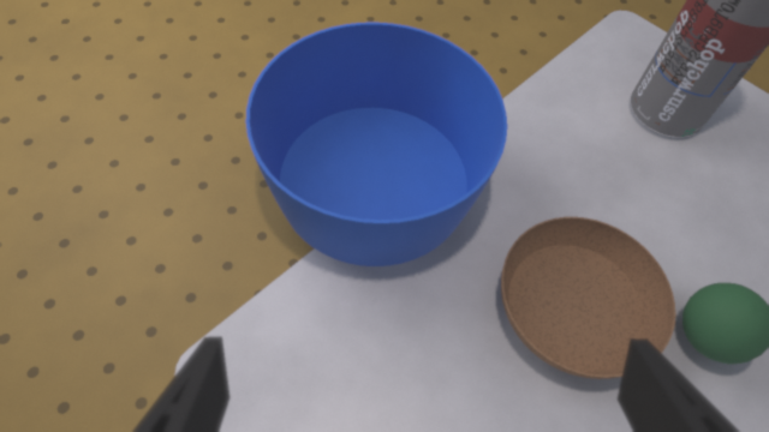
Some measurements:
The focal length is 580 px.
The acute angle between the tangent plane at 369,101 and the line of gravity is 12 degrees.
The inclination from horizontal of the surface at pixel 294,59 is 84 degrees.
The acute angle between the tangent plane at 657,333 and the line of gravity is 21 degrees.
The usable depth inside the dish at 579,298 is 19 mm.
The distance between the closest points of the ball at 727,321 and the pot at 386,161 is 126 mm.
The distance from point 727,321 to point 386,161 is 210 mm.
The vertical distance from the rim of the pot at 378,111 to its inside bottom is 64 mm.
